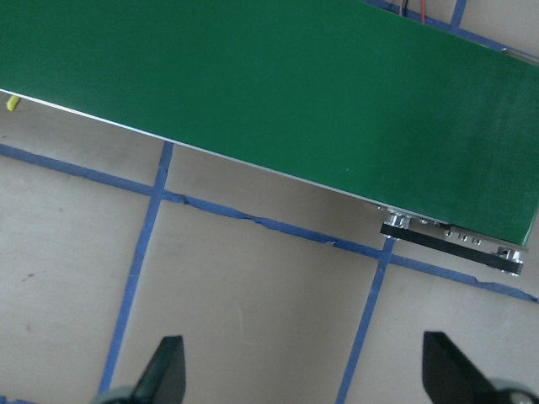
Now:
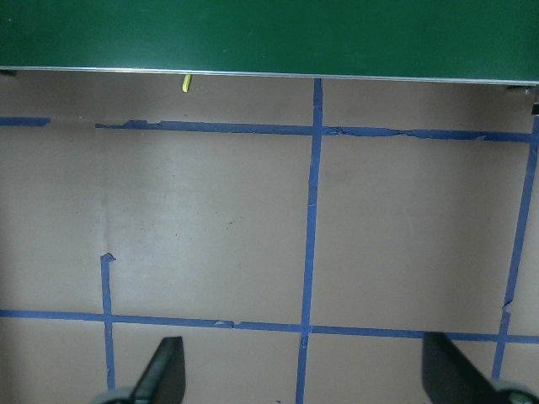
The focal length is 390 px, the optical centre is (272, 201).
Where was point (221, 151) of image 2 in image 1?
[37, 189]
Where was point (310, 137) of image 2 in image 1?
[147, 198]
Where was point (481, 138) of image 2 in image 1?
[331, 243]
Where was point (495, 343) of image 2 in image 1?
out of view
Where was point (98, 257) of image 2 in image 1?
out of view
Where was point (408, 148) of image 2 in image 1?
[253, 236]
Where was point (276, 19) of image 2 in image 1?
[112, 61]
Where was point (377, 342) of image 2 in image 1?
out of view
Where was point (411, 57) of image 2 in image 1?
[254, 143]
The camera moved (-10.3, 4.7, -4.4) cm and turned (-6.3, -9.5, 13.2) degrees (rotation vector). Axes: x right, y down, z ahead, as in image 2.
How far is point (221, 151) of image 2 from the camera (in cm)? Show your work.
In image 1: (37, 189)
Lens distortion: small
With the camera's turn undone = (37, 189) rotated by (6.3, 9.5, -13.2) degrees = (115, 192)
Parallax in x = 115 - 221 = -106 px
Pixels from centre = 115 - 272 = -157 px
Depth = (focal length × move right - pixels from centre × move ahead) / parallax = (390 × (-10.3) - (-157) × (-4.4)) / (-106) = (-4017 - 690.8) / (-106) = -4707.8 / (-106) = 44.4 cm
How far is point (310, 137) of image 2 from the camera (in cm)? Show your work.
In image 1: (147, 198)
Lens distortion: small
With the camera's turn undone = (147, 198) rotated by (6.3, 9.5, -13.2) degrees = (212, 177)
Parallax in x = 212 - 310 = -98 px
Pixels from centre = 212 - 272 = -60 px
Depth = (focal length × move right - pixels from centre × move ahead) / parallax = (390 × (-10.3) - (-60) × (-4.4)) / (-98) = (-4017 - 264) / (-98) = -4281 / (-98) = 43.7 cm
